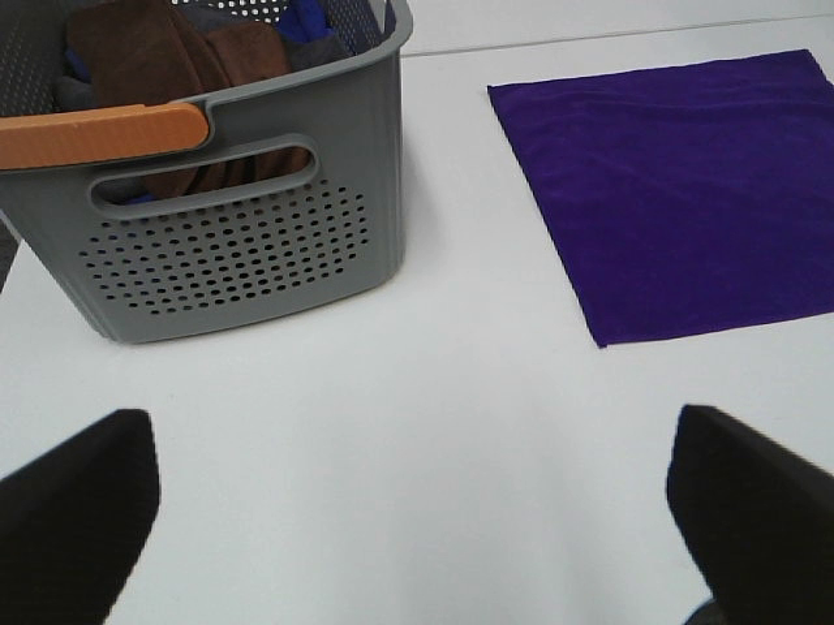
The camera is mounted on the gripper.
- Which direction, left or right, aligns the end effector with the orange handle located at (106, 134)?
= left
- how far in front of the tool tip is the orange handle located at (106, 134), along the approach
Give it in centimetres. Digits only.
= 21.0
